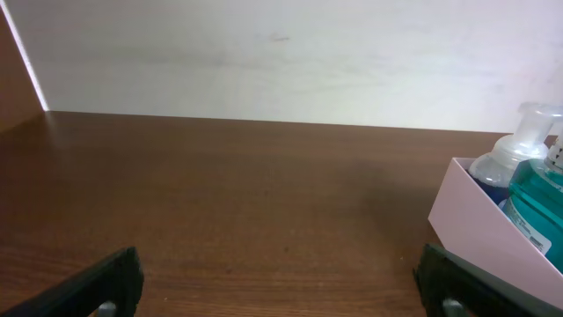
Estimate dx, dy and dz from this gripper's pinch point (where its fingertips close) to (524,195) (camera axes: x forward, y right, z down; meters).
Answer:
(0.124, 0.189, -0.006)

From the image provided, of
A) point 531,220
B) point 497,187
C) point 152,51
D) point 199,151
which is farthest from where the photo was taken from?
point 152,51

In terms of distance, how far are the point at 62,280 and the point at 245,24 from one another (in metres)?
0.47

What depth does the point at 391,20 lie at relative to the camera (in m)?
0.52

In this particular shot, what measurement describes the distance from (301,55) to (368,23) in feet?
0.44

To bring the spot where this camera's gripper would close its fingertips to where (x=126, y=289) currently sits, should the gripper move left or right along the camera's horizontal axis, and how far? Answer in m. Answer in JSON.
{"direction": "left", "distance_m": 0.047}

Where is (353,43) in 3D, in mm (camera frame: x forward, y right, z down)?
(542, 134, -220)

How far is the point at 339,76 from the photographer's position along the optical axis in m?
0.57

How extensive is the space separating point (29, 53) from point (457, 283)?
0.80 metres

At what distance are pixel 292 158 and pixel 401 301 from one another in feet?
0.93

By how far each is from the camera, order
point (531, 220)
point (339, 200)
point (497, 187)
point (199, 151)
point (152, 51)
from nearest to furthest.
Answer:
point (531, 220)
point (497, 187)
point (339, 200)
point (199, 151)
point (152, 51)

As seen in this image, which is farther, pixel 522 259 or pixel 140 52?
pixel 140 52

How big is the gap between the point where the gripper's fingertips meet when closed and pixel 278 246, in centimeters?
23.6

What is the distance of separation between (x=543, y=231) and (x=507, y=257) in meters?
0.04

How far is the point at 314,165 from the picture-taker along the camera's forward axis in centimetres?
48.0

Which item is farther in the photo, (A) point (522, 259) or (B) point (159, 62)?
(B) point (159, 62)

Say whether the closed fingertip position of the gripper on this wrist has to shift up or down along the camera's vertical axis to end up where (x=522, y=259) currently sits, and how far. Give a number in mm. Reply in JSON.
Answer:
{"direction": "down", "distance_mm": 44}

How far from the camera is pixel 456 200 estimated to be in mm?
307

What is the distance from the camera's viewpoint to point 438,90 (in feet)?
1.90

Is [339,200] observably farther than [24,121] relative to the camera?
No

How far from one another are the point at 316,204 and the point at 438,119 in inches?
15.43

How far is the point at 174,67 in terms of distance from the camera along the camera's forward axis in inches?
22.83

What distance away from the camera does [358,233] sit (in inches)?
13.54

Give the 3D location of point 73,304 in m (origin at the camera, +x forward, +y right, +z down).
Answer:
(0.065, -0.049, 0.034)

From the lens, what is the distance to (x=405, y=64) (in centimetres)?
55.6

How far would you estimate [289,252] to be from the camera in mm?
316

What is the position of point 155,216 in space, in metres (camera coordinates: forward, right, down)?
(0.359, -0.161, 0.072)
